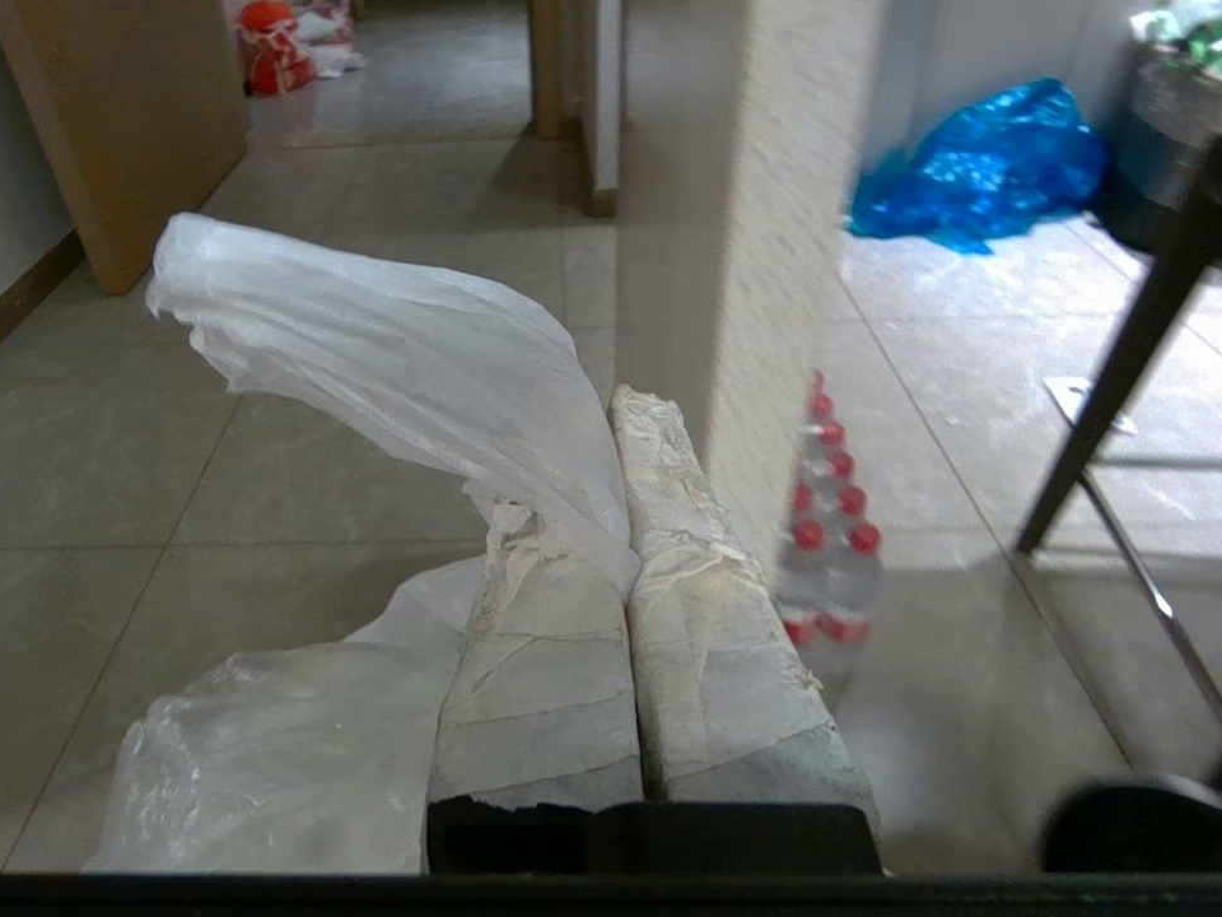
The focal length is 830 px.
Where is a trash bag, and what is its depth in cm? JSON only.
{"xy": [1004, 170], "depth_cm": 191.6}
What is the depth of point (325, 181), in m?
2.413
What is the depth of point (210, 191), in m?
2.358
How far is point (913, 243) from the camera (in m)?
1.938
